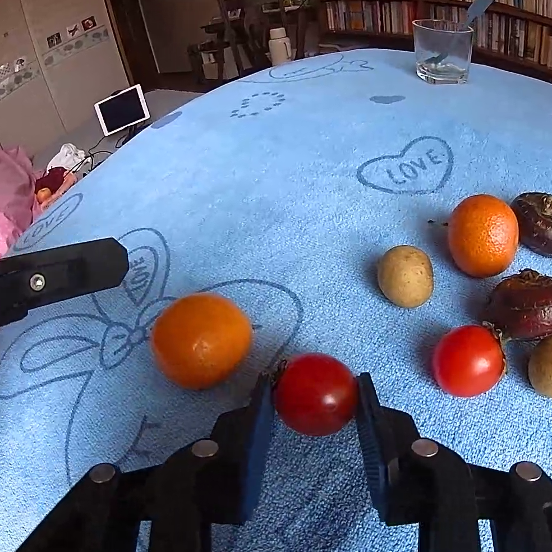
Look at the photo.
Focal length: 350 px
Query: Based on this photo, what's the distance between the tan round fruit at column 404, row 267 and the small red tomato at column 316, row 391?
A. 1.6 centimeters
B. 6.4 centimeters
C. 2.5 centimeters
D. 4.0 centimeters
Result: B.
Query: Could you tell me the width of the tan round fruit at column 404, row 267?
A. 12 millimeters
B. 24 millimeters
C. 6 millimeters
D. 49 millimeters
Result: B.
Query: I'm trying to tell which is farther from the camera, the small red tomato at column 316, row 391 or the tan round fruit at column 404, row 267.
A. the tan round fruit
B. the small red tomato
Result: A.
